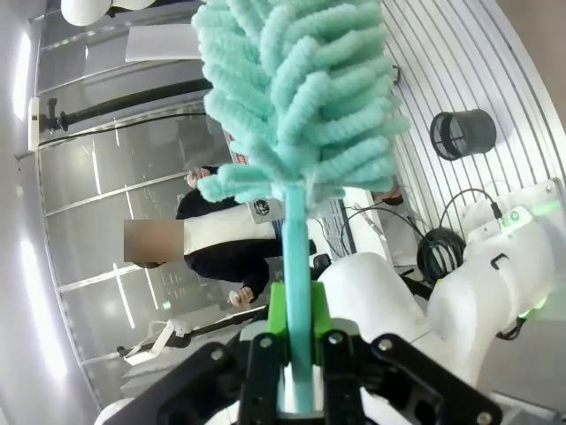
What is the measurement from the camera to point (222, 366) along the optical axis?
9.1 centimetres

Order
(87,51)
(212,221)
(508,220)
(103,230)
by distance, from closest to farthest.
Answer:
(508,220) → (212,221) → (103,230) → (87,51)

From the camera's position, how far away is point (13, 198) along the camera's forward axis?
1.743 metres

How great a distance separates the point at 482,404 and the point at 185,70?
302.5 centimetres

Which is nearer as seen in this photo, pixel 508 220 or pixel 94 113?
pixel 94 113

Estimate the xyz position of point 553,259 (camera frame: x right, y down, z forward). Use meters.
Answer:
(0.397, 0.063, 0.357)

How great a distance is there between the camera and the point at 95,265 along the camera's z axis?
2.047 meters

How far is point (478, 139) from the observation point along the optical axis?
443 millimetres

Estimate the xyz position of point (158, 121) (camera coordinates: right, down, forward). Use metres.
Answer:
(-1.019, -0.762, 2.328)

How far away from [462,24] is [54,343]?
2.707 metres

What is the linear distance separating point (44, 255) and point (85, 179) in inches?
26.89

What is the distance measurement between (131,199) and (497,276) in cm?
234.1

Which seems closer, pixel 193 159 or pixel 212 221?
pixel 212 221

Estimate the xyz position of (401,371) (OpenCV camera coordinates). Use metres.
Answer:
(0.035, 0.046, 0.085)

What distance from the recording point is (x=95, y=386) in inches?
73.86

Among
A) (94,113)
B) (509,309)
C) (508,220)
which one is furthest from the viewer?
(508,220)

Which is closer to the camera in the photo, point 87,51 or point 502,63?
point 502,63

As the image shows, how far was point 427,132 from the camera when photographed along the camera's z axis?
1.963ft

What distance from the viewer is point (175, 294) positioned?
7.056 feet

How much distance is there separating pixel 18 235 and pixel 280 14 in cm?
253.3

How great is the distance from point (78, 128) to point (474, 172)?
263.1 cm

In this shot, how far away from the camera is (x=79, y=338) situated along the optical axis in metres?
1.920

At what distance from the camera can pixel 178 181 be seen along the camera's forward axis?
7.562 ft
